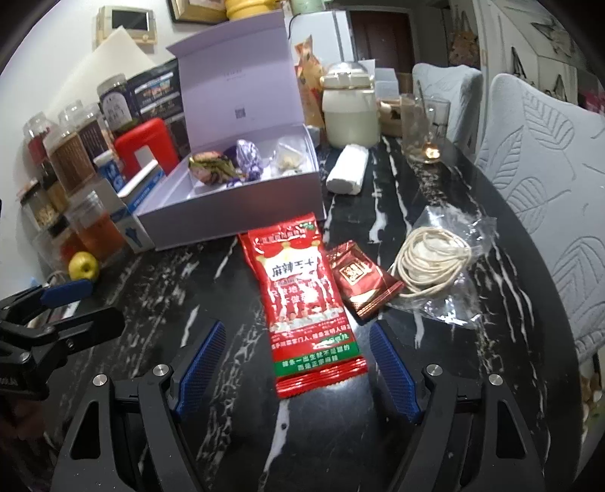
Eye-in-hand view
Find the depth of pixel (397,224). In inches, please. 8.9 in
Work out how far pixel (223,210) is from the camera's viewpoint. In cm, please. 23.4 cm
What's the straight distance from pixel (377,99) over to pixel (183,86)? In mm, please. 366 mm
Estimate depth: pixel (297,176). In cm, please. 21.2 cm
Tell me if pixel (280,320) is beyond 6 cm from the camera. Yep
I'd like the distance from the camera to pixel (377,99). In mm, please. 311 mm
